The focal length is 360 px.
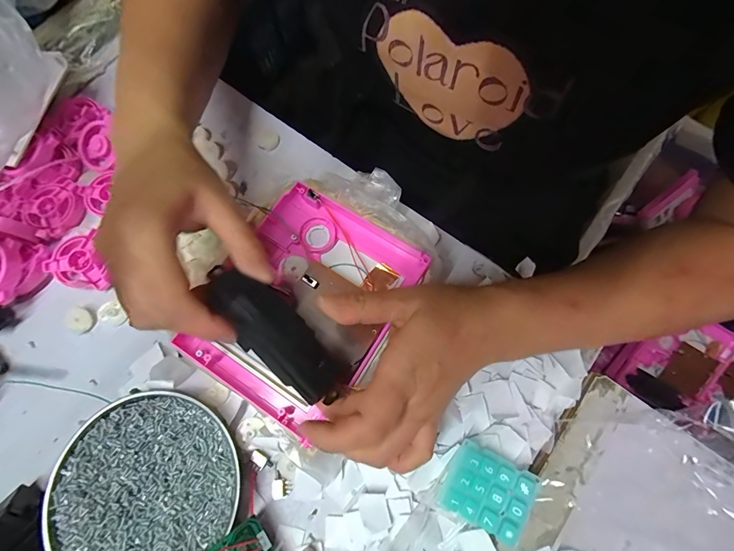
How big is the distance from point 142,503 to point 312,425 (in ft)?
0.58

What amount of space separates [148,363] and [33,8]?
391 mm

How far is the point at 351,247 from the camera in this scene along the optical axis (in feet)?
0.97

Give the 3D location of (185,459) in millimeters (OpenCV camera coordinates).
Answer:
(-140, 142, 275)

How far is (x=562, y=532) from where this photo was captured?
0.25 m

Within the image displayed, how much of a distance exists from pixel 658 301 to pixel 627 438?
0.11m

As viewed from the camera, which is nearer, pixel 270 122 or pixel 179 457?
pixel 179 457

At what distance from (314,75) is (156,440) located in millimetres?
1092

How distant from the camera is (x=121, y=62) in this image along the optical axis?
250 millimetres

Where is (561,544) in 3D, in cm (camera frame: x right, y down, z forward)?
(13.6, 18.8, 24.9)

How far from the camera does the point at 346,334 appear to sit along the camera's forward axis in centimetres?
27.5

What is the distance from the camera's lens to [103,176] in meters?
0.34

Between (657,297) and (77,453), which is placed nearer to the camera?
(657,297)

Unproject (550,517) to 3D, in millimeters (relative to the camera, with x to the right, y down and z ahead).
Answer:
(131, 172, 254)

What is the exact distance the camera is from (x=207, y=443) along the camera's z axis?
0.28 m

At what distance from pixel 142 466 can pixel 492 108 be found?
35.8 centimetres

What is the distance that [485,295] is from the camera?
0.23 meters

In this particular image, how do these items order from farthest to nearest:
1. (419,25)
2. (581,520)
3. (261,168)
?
(261,168) > (581,520) > (419,25)

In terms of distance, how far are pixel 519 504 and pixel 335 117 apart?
0.41 m

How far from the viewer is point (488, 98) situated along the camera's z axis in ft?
0.73

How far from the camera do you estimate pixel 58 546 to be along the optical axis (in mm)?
249

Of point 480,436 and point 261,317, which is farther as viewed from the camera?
point 480,436

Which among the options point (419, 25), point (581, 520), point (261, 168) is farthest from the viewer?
point (261, 168)
